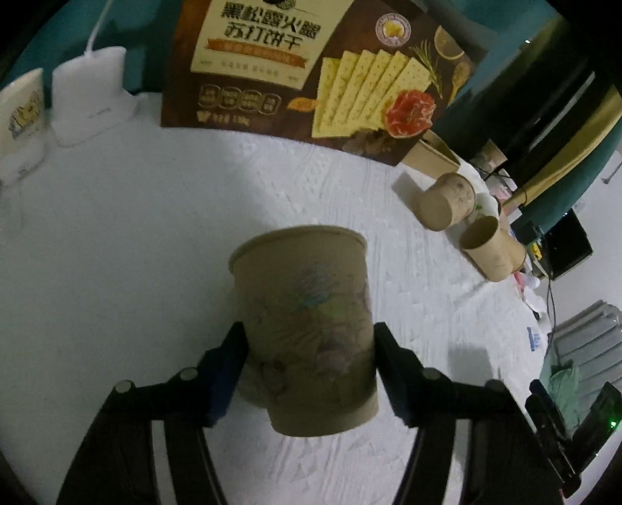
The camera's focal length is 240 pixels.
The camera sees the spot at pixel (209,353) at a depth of 3.4 inches.
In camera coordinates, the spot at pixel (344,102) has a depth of 8.4 inches.
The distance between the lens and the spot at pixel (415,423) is 2.4 inches.
